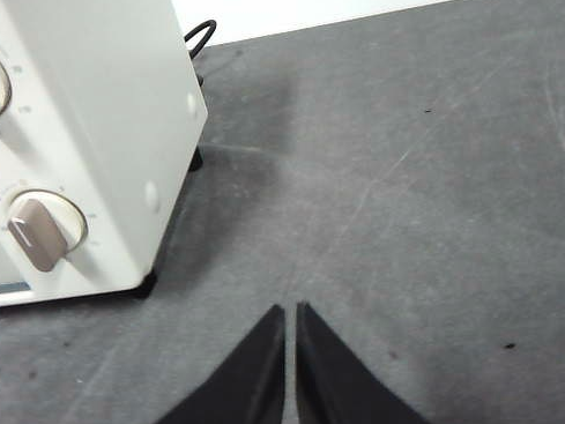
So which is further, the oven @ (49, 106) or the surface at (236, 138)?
The surface at (236, 138), by depth.
